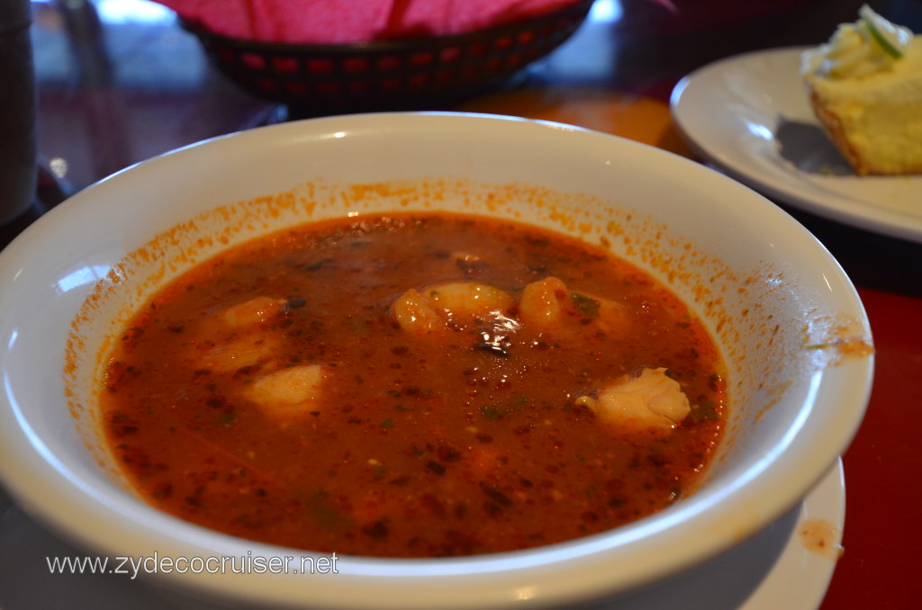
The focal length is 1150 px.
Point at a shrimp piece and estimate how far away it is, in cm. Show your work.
Location: (449, 305)
Edge pixels: (393, 312), (510, 297)
Apparent size = sqrt((510 - 393)^2 + (312 - 297)^2) = 118 px
Real size: about 2.5 cm
Depth = focal length * real size / apparent size = 1150 * 2.5 / 118 = 24.4 cm
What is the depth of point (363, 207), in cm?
28.3
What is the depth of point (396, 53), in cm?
30.8
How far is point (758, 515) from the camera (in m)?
0.17
